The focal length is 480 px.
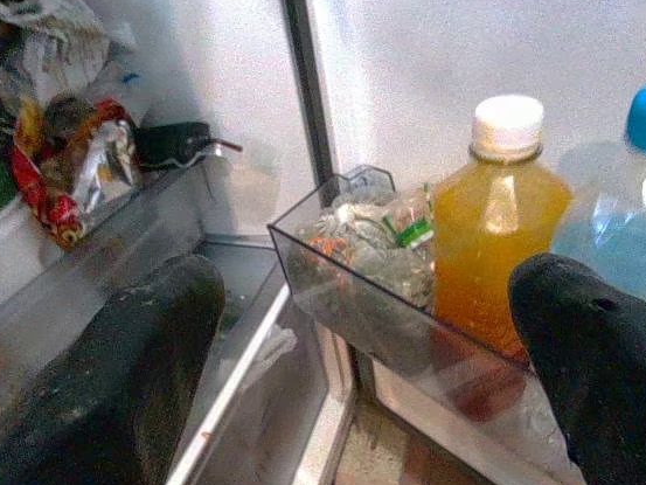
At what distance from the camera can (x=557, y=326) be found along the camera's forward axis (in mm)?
82

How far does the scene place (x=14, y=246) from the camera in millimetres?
353

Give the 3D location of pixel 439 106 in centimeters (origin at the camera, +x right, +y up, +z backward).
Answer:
(9.0, 10.4, -36.6)

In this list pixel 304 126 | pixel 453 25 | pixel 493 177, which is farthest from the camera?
pixel 304 126

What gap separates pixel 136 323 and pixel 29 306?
35.5cm

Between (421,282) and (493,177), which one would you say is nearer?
(493,177)

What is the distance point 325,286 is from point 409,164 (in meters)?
0.126

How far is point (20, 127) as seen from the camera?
0.369 meters

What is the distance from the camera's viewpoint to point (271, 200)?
509 mm

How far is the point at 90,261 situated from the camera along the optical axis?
0.408m

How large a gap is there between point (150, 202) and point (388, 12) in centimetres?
27.0

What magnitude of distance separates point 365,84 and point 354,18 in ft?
0.163

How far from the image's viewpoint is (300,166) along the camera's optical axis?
467 mm

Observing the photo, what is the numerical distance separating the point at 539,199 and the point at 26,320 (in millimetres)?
361

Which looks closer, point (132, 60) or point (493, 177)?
point (493, 177)

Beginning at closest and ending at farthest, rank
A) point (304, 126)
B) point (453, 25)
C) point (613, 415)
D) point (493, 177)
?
point (613, 415) < point (493, 177) < point (453, 25) < point (304, 126)

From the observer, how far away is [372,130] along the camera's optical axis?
1.334ft

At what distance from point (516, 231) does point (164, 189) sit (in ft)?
1.162

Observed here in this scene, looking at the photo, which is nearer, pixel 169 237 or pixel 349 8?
pixel 349 8

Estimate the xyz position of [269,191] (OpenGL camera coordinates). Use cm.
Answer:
(-5.6, 5.3, -50.1)

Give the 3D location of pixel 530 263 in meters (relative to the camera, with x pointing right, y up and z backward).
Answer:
(0.043, -0.004, -0.098)

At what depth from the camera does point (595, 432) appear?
0.229 feet

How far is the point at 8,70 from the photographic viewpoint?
36.9cm
